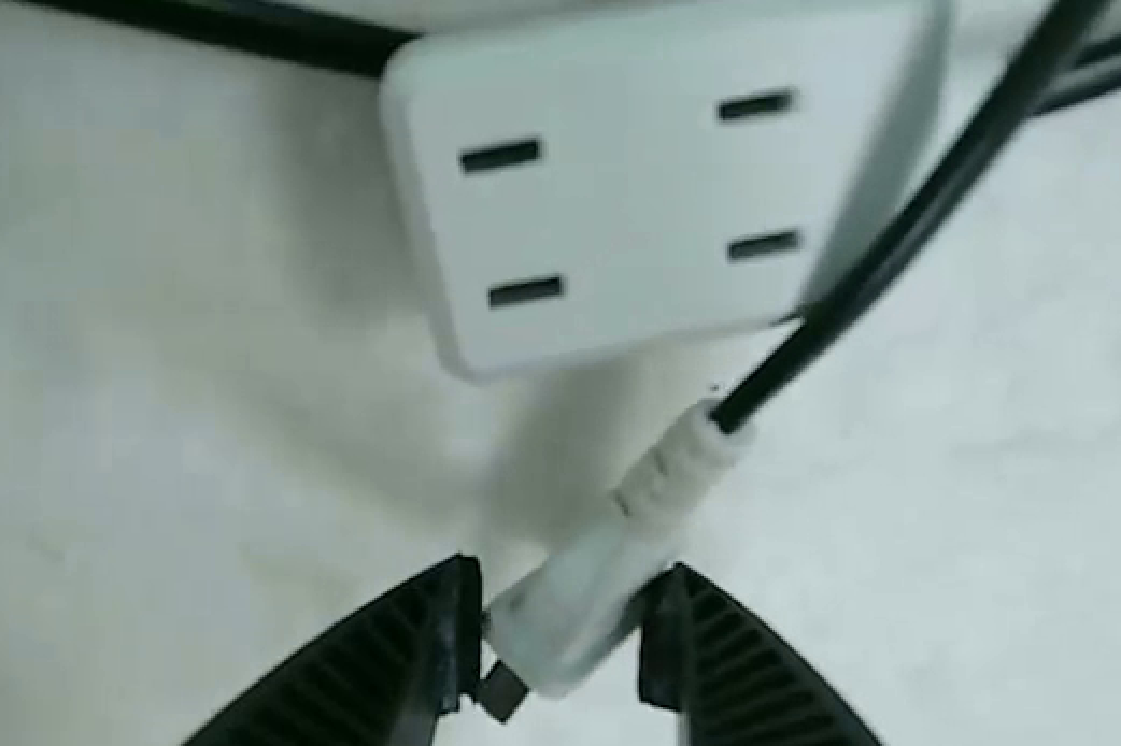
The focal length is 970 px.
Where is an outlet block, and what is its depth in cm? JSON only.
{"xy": [665, 162], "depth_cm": 8.8}
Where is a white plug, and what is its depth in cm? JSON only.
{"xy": [594, 577], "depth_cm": 12.1}
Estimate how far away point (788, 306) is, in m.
0.096
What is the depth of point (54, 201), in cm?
11.2
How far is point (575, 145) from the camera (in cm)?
8.7
